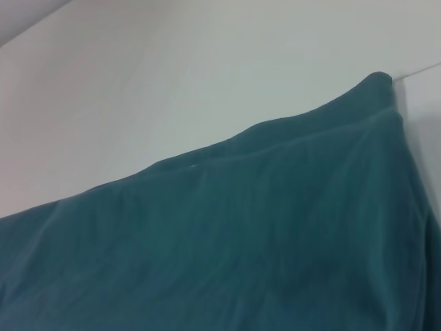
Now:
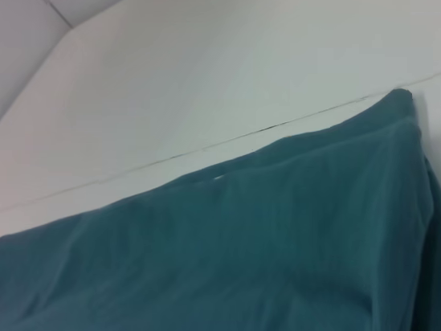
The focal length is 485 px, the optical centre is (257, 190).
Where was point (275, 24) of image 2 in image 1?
[210, 37]
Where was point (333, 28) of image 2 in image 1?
[270, 40]
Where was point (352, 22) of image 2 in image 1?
[288, 32]
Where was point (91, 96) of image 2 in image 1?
[20, 121]
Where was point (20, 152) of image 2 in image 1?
out of view
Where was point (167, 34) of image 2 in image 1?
[98, 51]
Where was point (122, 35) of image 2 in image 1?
[51, 53]
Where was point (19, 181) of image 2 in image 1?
out of view
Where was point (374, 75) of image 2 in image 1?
[316, 89]
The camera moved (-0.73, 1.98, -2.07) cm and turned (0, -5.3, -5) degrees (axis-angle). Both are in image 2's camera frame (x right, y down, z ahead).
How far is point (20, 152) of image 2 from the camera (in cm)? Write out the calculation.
In image 1: out of view, so can't triangulate
Depth ~ 77.3 cm
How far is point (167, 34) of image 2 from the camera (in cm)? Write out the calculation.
In image 1: (98, 51)
Lens distortion: small
Corrected for the turn = (98, 51) rotated by (0, 5.3, 5) degrees = (159, 43)
Parallax in y = 43 - 34 = 9 px, too small to triangulate
Depth ~ 74.5 cm
